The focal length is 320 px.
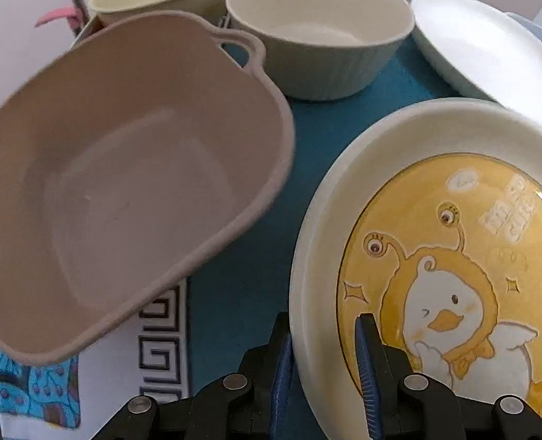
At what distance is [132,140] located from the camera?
0.580 ft

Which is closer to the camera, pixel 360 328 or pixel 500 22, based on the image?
pixel 360 328

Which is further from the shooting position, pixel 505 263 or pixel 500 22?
pixel 500 22

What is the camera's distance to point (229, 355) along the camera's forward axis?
0.441 ft

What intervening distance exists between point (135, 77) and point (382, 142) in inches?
5.77

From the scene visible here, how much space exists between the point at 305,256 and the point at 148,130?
0.435 ft

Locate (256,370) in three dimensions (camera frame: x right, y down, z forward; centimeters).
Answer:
(-0.5, 4.1, 7.9)

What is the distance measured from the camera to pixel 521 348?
11.1cm

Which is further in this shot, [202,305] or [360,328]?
[202,305]

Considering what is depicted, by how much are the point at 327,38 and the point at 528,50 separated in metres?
0.214

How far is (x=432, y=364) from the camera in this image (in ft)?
0.372

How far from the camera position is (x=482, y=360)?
0.368ft

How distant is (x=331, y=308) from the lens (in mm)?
116

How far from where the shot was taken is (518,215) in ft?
0.415

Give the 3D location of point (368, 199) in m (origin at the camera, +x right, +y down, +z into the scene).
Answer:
(0.041, -0.009, 0.130)

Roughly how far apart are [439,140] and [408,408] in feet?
0.381

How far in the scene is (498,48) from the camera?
216 millimetres

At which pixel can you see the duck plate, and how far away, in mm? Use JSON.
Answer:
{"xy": [460, 287], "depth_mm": 125}
